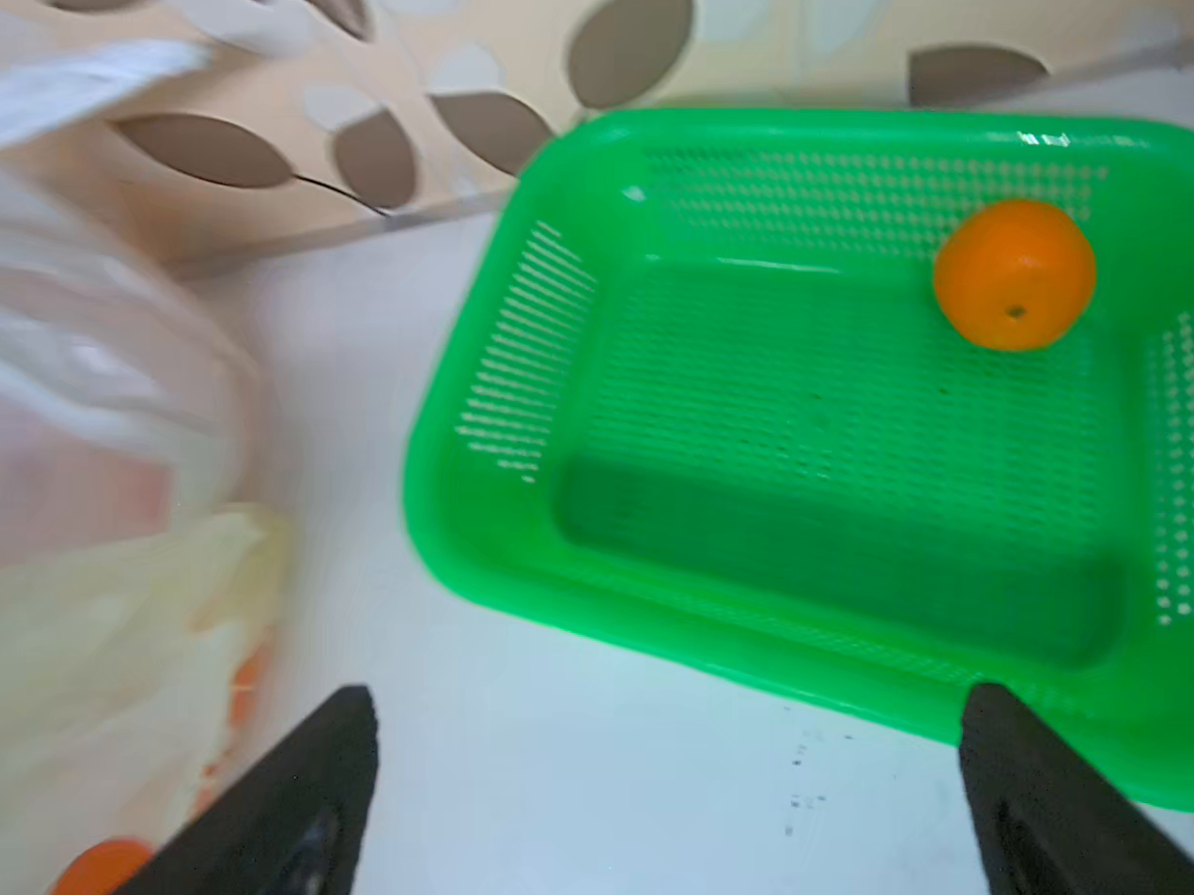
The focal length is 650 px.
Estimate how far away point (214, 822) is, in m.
0.069
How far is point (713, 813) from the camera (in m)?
0.310
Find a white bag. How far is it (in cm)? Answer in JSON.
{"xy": [55, 391], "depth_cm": 34.6}
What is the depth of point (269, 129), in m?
0.481
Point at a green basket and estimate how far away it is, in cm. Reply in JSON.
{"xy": [725, 464], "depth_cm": 38.1}
